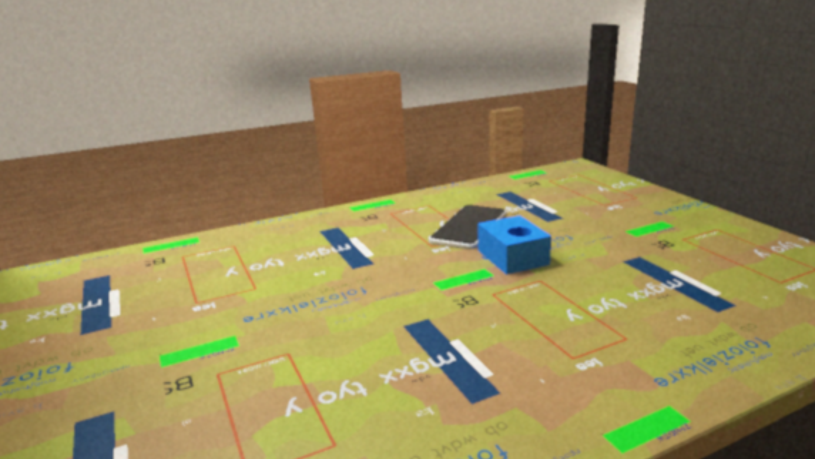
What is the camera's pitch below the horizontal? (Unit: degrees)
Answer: 22
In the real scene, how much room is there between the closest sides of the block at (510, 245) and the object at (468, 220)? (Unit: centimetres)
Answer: 0.8
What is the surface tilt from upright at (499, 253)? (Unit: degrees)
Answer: 0
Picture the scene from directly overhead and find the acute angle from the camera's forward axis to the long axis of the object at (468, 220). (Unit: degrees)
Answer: 28
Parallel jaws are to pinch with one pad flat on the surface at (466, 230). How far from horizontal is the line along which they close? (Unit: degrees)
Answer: 90
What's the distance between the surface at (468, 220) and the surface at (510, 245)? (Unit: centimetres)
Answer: 17.3
